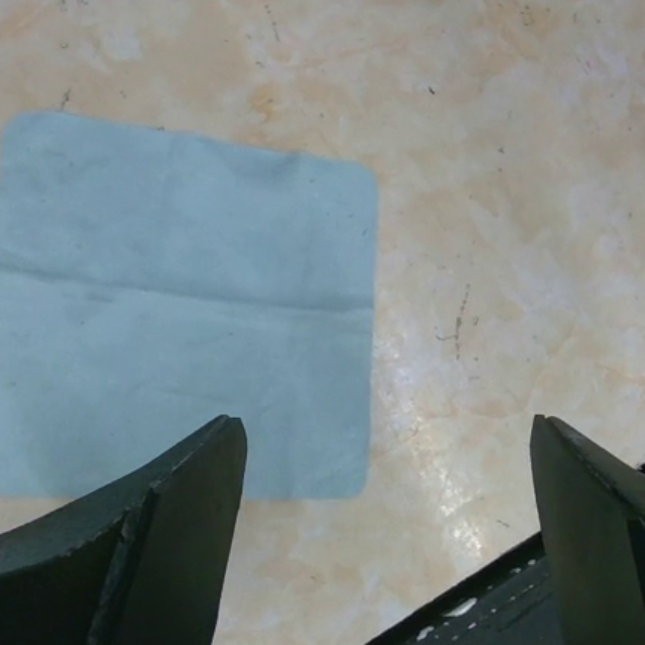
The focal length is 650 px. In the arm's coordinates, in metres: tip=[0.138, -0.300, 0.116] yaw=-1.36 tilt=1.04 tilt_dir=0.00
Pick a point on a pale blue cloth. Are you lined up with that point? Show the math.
Pale blue cloth: pixel (178, 264)
Spot straight below the gripper: (294, 435)
Gap right in the picture ≈ -0.045 m
Gap up in the picture ≈ 0.062 m
Picture right, in the arm's axes = (cos(yaw), sin(yaw)) = (cos(-1.36), sin(-1.36)) = (0.209, -0.978)
Picture up, in the arm's axes = (-sin(yaw), cos(yaw)) = (0.978, 0.209)
Move = gap right · picture right + gap up · picture up = -0.045 · (0.209, -0.978) + 0.062 · (0.978, 0.209) = (0.051, 0.057) m
Target = tip + move = (0.138, -0.300) + (0.051, 0.057) = (0.189, -0.243) m
Length of the move = √(0.051² + 0.057²) = 0.076 m
Lined up (within 0.02 m)? 0.076 ≥ 0.02, so no
